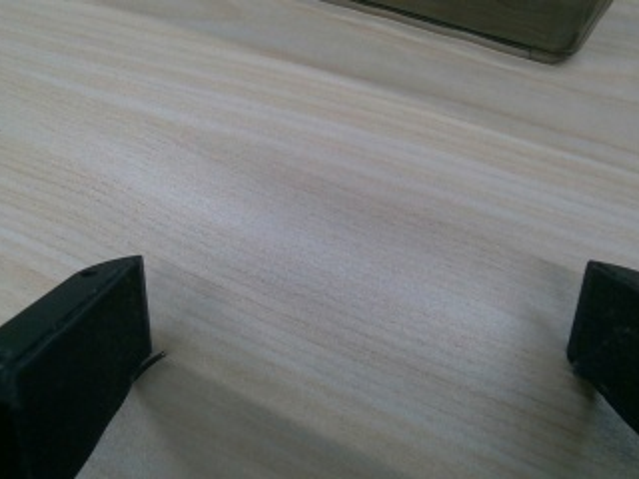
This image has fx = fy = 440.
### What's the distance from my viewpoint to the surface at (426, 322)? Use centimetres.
The surface at (426, 322) sits about 9.9 cm away.

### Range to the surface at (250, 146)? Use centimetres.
It's roughly 12.2 cm from the lens.

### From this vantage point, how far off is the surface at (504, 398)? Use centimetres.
Approximately 9.2 cm.

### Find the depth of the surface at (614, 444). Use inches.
About 3.5 in.

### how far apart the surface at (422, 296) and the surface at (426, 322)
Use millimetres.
approx 6 mm

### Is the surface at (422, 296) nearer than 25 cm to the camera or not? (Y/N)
Y

